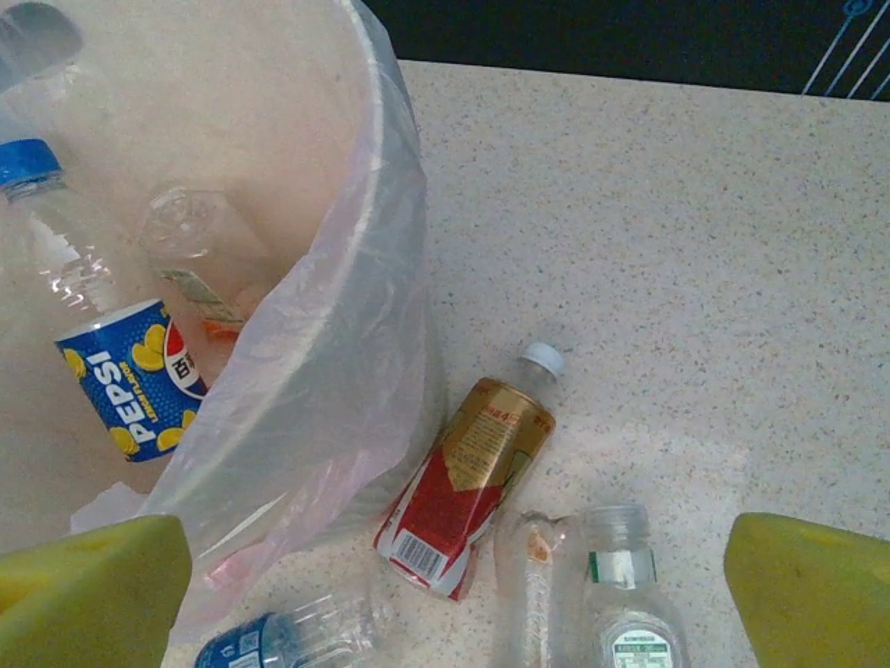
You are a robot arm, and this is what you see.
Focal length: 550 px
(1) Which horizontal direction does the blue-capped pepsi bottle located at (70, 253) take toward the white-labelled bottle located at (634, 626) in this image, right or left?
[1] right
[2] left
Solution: [1]
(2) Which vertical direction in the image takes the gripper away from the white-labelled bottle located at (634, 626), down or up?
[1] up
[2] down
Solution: [1]
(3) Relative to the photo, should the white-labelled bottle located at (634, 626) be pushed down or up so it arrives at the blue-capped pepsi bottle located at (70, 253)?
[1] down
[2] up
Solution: [2]
